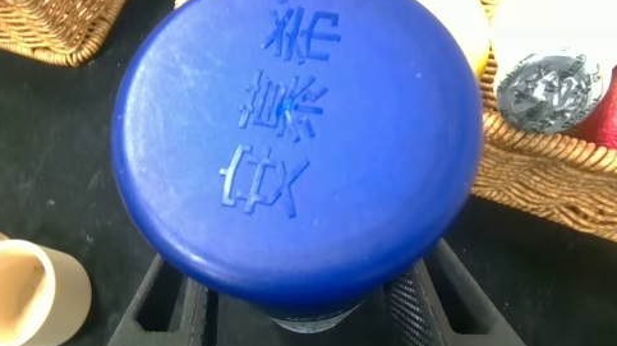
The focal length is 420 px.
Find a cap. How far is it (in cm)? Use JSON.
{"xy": [552, 88], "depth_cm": 13.6}
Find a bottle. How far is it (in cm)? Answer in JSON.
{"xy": [566, 30], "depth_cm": 14.4}
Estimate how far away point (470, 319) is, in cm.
8.4
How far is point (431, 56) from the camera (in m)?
0.064
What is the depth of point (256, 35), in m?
0.067
